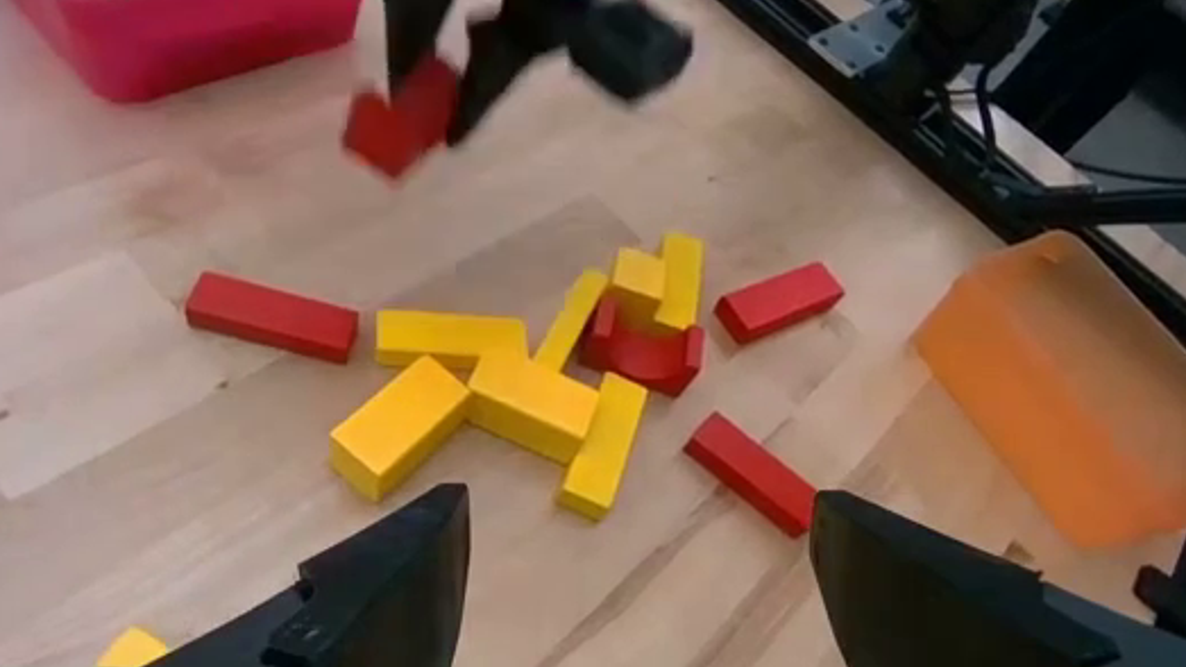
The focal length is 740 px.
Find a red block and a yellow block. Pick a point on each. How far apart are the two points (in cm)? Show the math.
Red block: at (259, 314), depth ≈ 34.5 cm
Yellow block: at (407, 418), depth ≈ 32.5 cm
Gap in the image plane ≈ 8.9 cm
Depth gap = 34.5 - 32.5 = 2.0 cm
Total distance = √(gap in the image plane² + depth gap²) = √(8.9² + 2.0²) = 9.1 cm
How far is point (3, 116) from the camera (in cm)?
37.5
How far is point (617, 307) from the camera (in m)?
0.407
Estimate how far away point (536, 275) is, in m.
0.424
